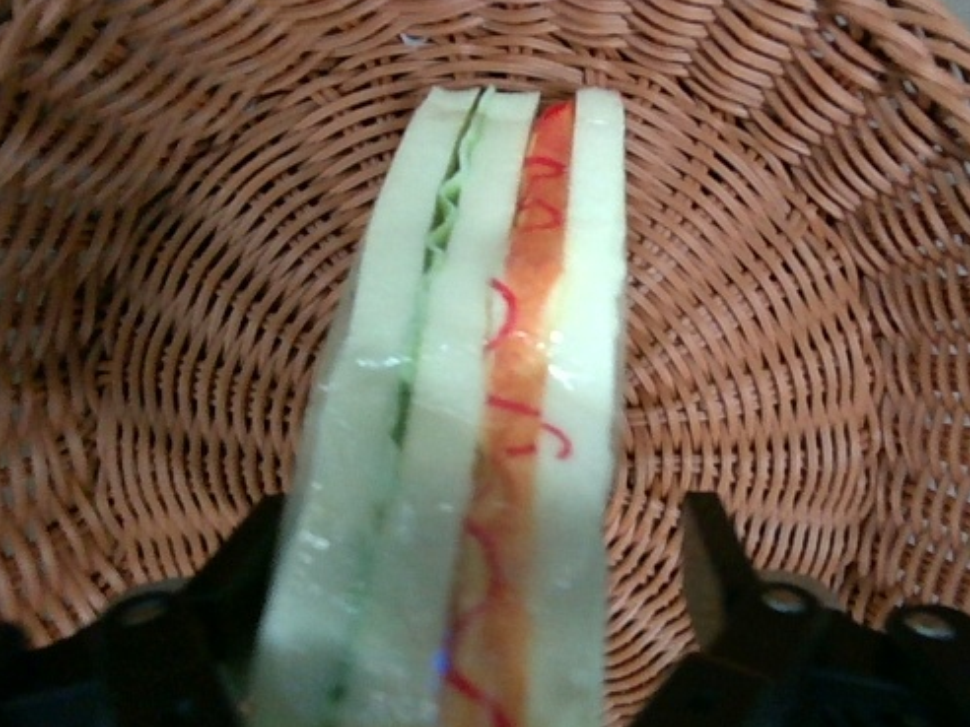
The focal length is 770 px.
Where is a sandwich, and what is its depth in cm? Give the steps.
Location: (474, 424)
Opposite edges: (311, 407), (618, 424)
Size in the image = sqrt((618 - 311)^2 + (424 - 407)^2) = 307 px
Real size: about 5.0 cm
Depth = focal length * real size / size in the image = 770 * 5.0 / 307 = 12.5 cm
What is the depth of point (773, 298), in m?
0.20
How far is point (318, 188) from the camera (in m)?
0.20
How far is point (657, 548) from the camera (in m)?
0.21
